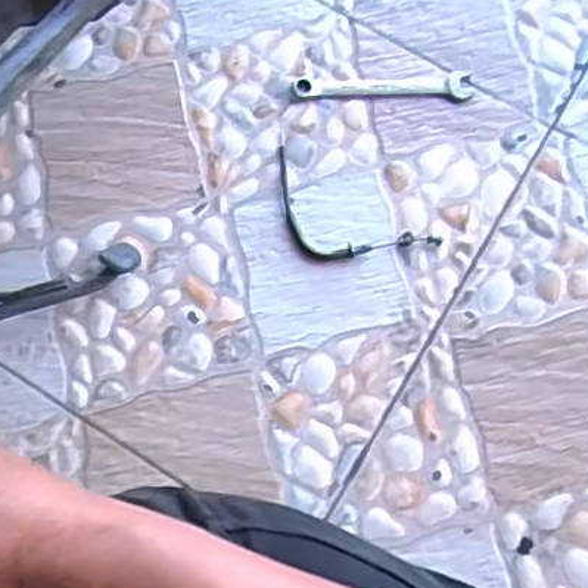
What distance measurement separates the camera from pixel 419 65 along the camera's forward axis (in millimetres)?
702

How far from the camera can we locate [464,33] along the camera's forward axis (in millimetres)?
710

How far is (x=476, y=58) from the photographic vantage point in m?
0.703

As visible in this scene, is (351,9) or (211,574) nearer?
(211,574)

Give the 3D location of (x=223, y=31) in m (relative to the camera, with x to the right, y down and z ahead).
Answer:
(-0.061, -0.225, 0.703)

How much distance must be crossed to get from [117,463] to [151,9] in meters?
0.385

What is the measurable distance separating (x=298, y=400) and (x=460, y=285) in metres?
0.158

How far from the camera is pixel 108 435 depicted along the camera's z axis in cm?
62.3

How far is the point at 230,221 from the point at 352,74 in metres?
0.166

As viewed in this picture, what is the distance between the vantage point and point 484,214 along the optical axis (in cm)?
67.8

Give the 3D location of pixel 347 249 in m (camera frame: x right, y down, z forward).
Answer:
(0.042, -0.035, 0.654)

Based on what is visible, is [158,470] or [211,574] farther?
[158,470]

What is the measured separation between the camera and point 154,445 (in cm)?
62.3

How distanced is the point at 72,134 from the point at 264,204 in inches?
6.74

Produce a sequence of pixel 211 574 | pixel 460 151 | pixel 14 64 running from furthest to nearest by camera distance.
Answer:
pixel 460 151 → pixel 14 64 → pixel 211 574

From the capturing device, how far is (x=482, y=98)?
2.300ft

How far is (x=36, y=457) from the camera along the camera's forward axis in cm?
62.0

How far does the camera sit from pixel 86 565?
29.2cm

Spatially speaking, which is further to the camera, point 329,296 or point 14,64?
point 329,296

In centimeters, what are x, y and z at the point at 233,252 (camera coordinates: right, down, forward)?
(-4.8, -3.3, 65.9)

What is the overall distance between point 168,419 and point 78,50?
323 mm

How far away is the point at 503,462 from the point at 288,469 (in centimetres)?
16.2

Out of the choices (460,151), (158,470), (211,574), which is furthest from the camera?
(460,151)
